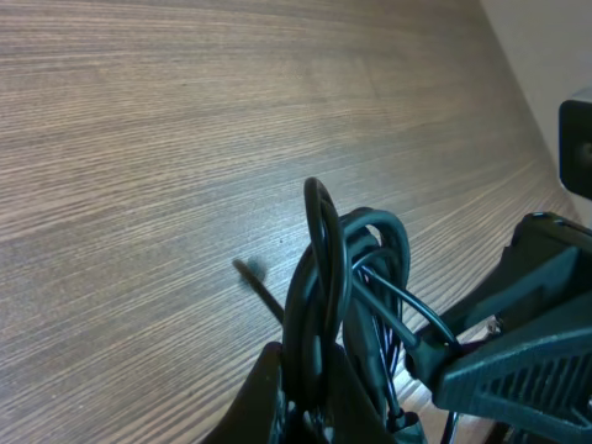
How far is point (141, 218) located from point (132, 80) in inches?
4.23

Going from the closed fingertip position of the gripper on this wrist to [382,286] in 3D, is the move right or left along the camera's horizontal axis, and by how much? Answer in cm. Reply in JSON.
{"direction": "right", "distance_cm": 2.9}

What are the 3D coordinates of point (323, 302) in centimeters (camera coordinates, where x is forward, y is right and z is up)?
(9.3, 0.7, -1.9)

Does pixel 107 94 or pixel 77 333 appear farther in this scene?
pixel 107 94

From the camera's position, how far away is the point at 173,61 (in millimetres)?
325

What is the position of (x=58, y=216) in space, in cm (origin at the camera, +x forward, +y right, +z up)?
(24.5, -14.4, 0.3)

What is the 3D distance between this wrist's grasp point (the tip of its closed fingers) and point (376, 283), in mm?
52

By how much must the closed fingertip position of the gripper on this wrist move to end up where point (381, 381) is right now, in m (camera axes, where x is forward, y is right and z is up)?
(0.040, 0.028, -0.020)

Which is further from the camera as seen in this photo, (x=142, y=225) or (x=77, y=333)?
(x=142, y=225)

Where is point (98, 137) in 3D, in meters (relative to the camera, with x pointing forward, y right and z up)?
(0.272, -0.133, 0.057)

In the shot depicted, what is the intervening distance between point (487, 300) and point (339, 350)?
8.8 cm

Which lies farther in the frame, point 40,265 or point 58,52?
point 58,52

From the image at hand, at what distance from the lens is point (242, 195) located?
0.326m

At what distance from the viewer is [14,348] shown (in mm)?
215

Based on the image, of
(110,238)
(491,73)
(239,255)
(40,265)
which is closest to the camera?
(40,265)

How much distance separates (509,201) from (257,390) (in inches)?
25.05

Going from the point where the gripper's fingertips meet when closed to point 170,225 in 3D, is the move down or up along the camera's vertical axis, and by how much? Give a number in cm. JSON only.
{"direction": "up", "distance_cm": 3.2}

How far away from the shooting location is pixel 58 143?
25.7 centimetres

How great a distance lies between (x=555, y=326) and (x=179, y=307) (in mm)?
218

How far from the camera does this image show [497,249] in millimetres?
544

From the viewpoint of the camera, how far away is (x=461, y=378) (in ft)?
0.420

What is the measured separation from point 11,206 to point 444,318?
0.239 m

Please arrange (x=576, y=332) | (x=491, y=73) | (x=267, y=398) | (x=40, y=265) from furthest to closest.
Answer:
(x=491, y=73)
(x=40, y=265)
(x=576, y=332)
(x=267, y=398)

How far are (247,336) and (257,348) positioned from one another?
1.2 cm

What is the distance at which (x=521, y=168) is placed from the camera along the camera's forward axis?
665mm

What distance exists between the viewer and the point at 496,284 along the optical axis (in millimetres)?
154

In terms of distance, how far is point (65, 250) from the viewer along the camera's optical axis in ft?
0.795
